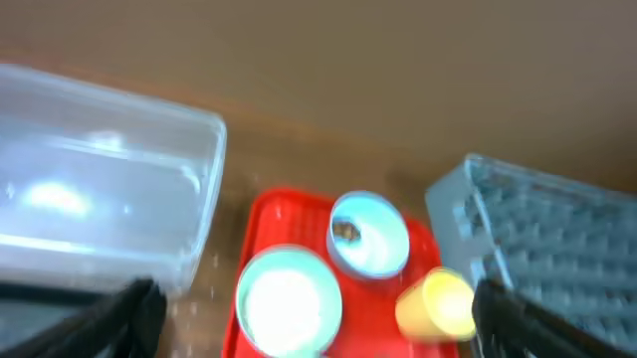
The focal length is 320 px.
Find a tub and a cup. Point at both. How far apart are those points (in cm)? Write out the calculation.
Tub: pixel (100, 219), depth ≈ 37.4 cm
Cup: pixel (438, 302), depth ≈ 37.7 cm
Gap in the image plane ≈ 40.8 cm
Depth gap = 37.7 - 37.4 = 0.3 cm
Total distance = √(gap in the image plane² + depth gap²) = √(40.8² + 0.3²) = 40.8 cm
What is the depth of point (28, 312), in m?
0.308
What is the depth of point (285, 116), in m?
0.585
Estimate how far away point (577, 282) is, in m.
0.552
